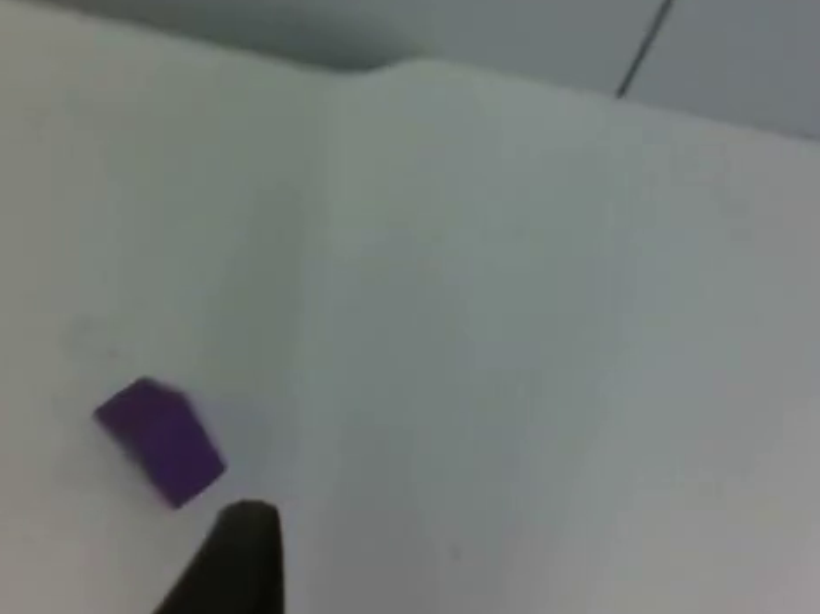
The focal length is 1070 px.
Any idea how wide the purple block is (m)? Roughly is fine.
0.03 m.

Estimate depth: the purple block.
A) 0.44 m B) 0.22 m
A) 0.44 m

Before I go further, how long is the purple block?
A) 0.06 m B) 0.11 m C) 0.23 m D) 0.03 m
A) 0.06 m

